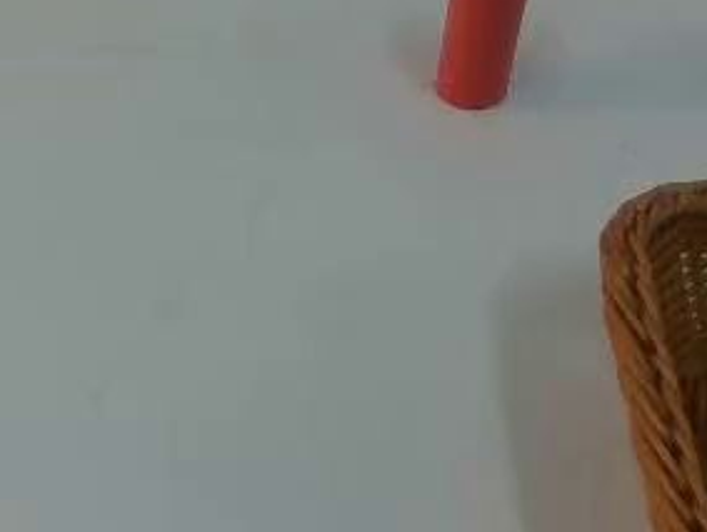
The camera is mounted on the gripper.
In this image, which is closer: the spot at (3, 300) or the spot at (688, 3)? -> The spot at (3, 300)
The spot at (13, 258) is how far from the camera (centimetres)? -> 56.2 centimetres
How far do you reckon the spot at (3, 300) is from the spot at (428, 408) (centimetres)? -> 15.8 centimetres
Does the spot at (428, 408) lie farther from the camera than the spot at (111, 106)? Return a boolean. -> False
How far into the scene is the spot at (63, 453), counting from the camera (centimetres)? -> 49.8 centimetres
Find the depth of the spot at (688, 96). (Unit: centimetres) -> 65.2 centimetres
How much is the distance from the spot at (63, 453) to the spot at (688, 96) (centimetres)? -> 30.7 centimetres
The spot at (111, 106) to the spot at (688, 3), how far (centimetres)? -> 25.8 centimetres
